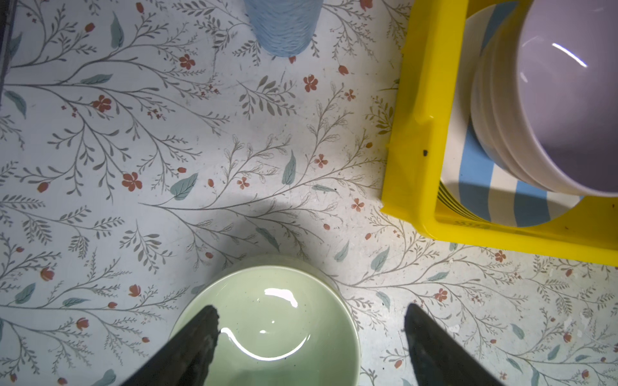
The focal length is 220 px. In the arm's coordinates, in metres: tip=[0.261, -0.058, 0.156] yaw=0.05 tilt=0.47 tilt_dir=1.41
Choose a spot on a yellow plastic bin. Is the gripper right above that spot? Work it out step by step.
Yellow plastic bin: pixel (421, 135)
Going straight down, the gripper lands at: (293, 242)
Error right in the picture ~ 0.090 m
Error up in the picture ~ 0.090 m
Picture right, in the arm's axes = (cos(yaw), sin(yaw)) = (cos(0.05), sin(0.05)) = (0.999, 0.050)
Picture up, in the arm's axes = (-sin(yaw), cos(yaw)) = (-0.050, 0.999)
Move = error right * picture right + error up * picture up = 0.090 * (0.999, 0.050) + 0.090 * (-0.050, 0.999) = (0.085, 0.094) m
New position = tip + move = (0.261, -0.058) + (0.085, 0.094) = (0.346, 0.036) m
Distance to move = sqrt(0.085**2 + 0.094**2) = 0.127 m
Lined up (within 0.02 m)? 0.127 >= 0.02, so no
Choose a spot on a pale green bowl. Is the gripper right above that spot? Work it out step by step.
Pale green bowl: pixel (288, 336)
Going straight down, the gripper lands at: (293, 242)
Error right in the picture ~ -0.006 m
Error up in the picture ~ -0.100 m
Picture right, in the arm's axes = (cos(yaw), sin(yaw)) = (cos(0.05), sin(0.05)) = (0.999, 0.050)
Picture up, in the arm's axes = (-sin(yaw), cos(yaw)) = (-0.050, 0.999)
Move = error right * picture right + error up * picture up = -0.006 * (0.999, 0.050) + (-0.100) * (-0.050, 0.999) = (-0.001, -0.100) m
New position = tip + move = (0.261, -0.058) + (-0.001, -0.100) = (0.260, -0.158) m
Distance to move = sqrt((-0.001)**2 + (-0.100)**2) = 0.100 m
Lined up (within 0.02 m)? 0.100 >= 0.02, so no
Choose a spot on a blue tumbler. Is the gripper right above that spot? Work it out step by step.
Blue tumbler: pixel (284, 20)
Going straight down, the gripper lands at: (293, 242)
Error right in the picture ~ -0.009 m
Error up in the picture ~ 0.181 m
Picture right, in the arm's axes = (cos(yaw), sin(yaw)) = (cos(0.05), sin(0.05)) = (0.999, 0.050)
Picture up, in the arm's axes = (-sin(yaw), cos(yaw)) = (-0.050, 0.999)
Move = error right * picture right + error up * picture up = -0.009 * (0.999, 0.050) + 0.181 * (-0.050, 0.999) = (-0.018, 0.180) m
New position = tip + move = (0.261, -0.058) + (-0.018, 0.180) = (0.243, 0.122) m
Distance to move = sqrt((-0.018)**2 + 0.180**2) = 0.181 m
Lined up (within 0.02 m)? 0.181 >= 0.02, so no
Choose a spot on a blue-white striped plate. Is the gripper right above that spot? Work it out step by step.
Blue-white striped plate: pixel (481, 192)
Going straight down, the gripper lands at: (293, 242)
Error right in the picture ~ 0.184 m
Error up in the picture ~ 0.051 m
Picture right, in the arm's axes = (cos(yaw), sin(yaw)) = (cos(0.05), sin(0.05)) = (0.999, 0.050)
Picture up, in the arm's axes = (-sin(yaw), cos(yaw)) = (-0.050, 0.999)
Move = error right * picture right + error up * picture up = 0.184 * (0.999, 0.050) + 0.051 * (-0.050, 0.999) = (0.181, 0.060) m
New position = tip + move = (0.261, -0.058) + (0.181, 0.060) = (0.442, 0.002) m
Distance to move = sqrt(0.181**2 + 0.060**2) = 0.191 m
Lined up (within 0.02 m)? 0.191 >= 0.02, so no
